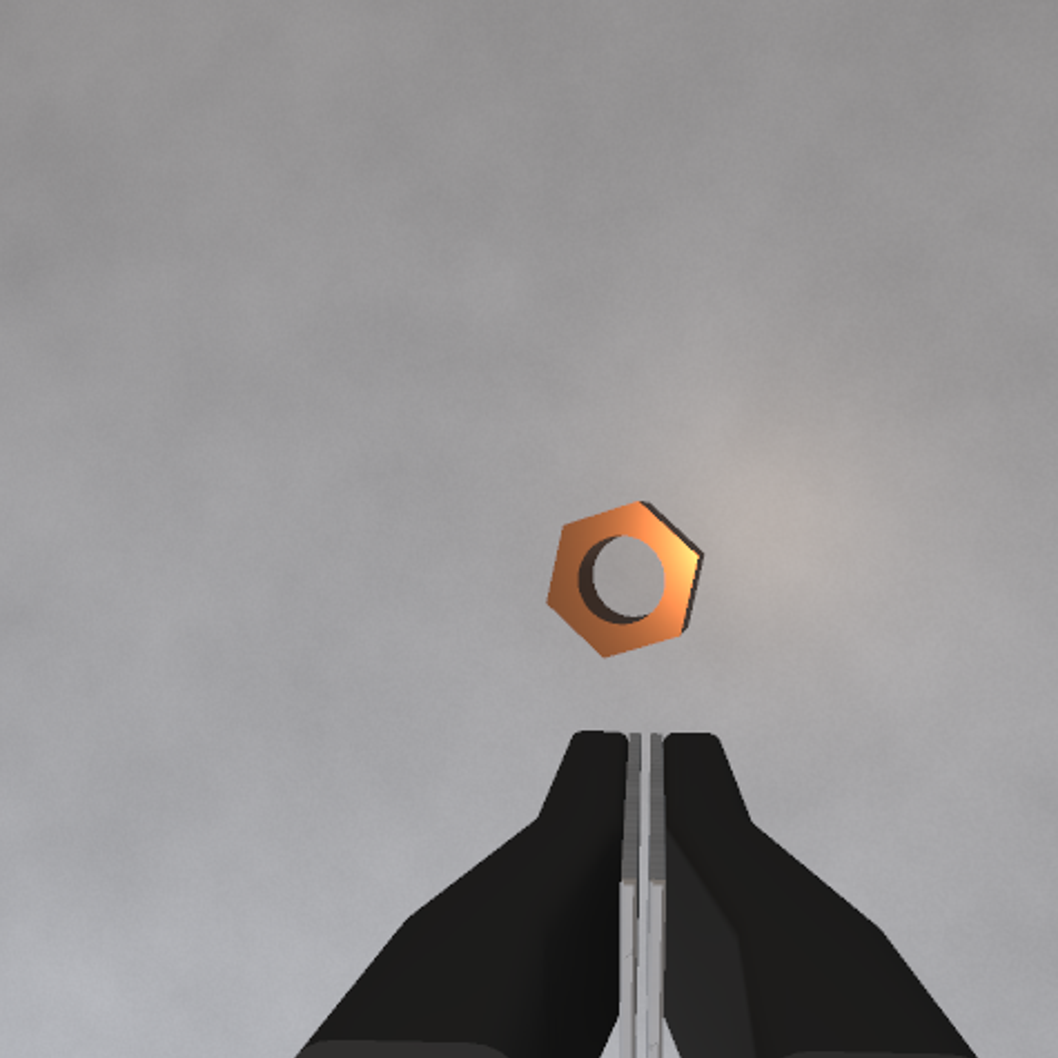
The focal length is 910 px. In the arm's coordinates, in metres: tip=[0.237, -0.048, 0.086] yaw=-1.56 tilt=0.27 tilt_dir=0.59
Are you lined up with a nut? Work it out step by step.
Nut: at (586, 600)
Spot straight below the gripper: (701, 702)
Gap right in the picture ≈ -0.021 m
Gap up in the picture ≈ 0.020 m
Picture right, in the arm's axes = (cos(yaw), sin(yaw)) = (cos(-1.56), sin(-1.56)) = (0.011, -1.000)
Picture up, in the arm's axes = (-sin(yaw), cos(yaw)) = (1.000, 0.011)
Move = gap right × picture right + gap up × picture up = -0.021 × (0.011, -1.000) + 0.020 × (1.000, 0.011) = (0.020, 0.021) m
Goal = tip + move = (0.237, -0.048) + (0.020, 0.021) = (0.257, -0.027) m
Length of the move = √(0.020² + 0.021²) = 0.029 m
Lined up (within 0.02 m)? 0.029 ≥ 0.02, so no
